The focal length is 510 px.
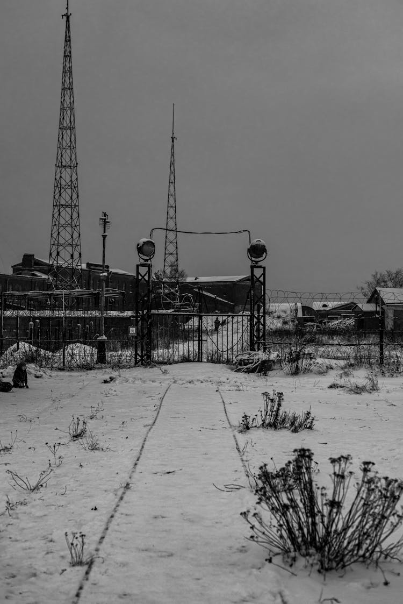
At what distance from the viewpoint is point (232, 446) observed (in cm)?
696

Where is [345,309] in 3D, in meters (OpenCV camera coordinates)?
(18.85, 0.98, 66.12)

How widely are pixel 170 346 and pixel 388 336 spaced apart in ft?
41.8

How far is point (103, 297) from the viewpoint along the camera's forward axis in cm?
1927

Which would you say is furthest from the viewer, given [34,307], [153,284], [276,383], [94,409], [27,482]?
[34,307]

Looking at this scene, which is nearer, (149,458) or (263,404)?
(149,458)

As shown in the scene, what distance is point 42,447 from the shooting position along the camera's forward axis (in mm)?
6984

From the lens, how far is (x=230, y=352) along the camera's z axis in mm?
25500

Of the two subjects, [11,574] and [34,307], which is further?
[34,307]

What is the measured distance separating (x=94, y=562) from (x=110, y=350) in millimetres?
18250

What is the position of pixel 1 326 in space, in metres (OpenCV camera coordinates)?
(-7.74, 0.96, 19.62)

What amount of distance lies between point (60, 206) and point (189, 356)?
21.7 metres

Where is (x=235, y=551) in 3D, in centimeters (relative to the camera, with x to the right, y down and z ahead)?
(25, 185, 376)

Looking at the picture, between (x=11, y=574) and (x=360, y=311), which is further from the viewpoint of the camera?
(x=360, y=311)

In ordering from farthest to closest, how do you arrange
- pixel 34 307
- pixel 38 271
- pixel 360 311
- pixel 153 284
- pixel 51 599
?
1. pixel 38 271
2. pixel 360 311
3. pixel 34 307
4. pixel 153 284
5. pixel 51 599

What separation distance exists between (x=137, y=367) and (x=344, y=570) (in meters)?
14.8

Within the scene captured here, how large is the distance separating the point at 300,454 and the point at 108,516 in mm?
1850

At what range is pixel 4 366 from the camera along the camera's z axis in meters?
17.8

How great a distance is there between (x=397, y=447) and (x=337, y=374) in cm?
944

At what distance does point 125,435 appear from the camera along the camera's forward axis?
7.68 m

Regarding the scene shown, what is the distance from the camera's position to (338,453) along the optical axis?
21.5 feet

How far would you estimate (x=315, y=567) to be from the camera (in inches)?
135

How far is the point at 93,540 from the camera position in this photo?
12.8ft
